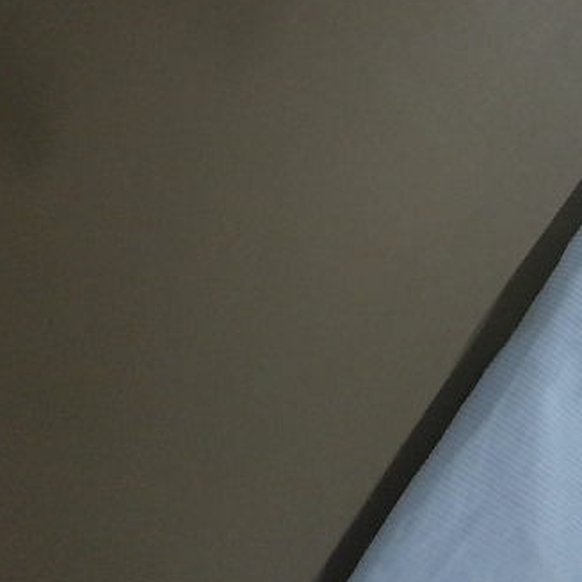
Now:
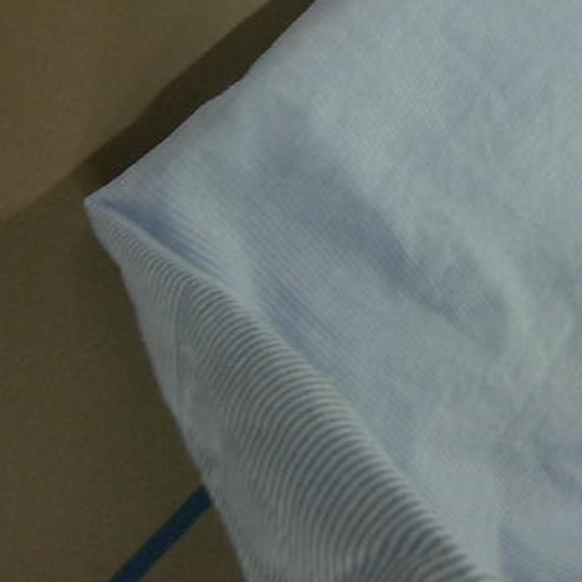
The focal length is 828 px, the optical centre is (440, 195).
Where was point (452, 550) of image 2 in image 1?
out of view
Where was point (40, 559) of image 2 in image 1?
out of view
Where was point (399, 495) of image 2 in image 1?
out of view
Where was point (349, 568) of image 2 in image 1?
out of view
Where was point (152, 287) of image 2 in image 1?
out of view
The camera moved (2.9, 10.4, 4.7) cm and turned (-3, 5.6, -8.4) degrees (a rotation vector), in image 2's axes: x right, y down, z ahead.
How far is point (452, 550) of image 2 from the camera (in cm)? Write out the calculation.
Match in image 1: out of view, so can't triangulate
Estimated depth: about 16.1 cm
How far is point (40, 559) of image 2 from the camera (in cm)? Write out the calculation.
Match in image 1: out of view, so can't triangulate
Estimated depth: about 26.9 cm
